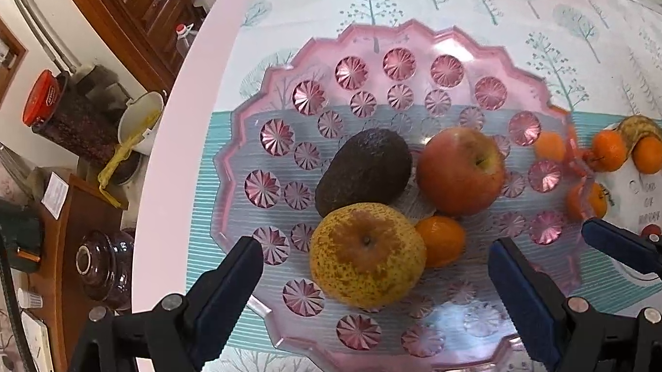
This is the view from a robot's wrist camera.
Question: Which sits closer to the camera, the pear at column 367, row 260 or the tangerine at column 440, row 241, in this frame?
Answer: The pear

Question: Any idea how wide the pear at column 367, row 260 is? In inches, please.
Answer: Approximately 2.7 in

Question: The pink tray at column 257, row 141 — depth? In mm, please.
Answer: Approximately 217 mm

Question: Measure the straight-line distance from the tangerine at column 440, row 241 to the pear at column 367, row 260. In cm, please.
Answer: Approximately 6.3 cm

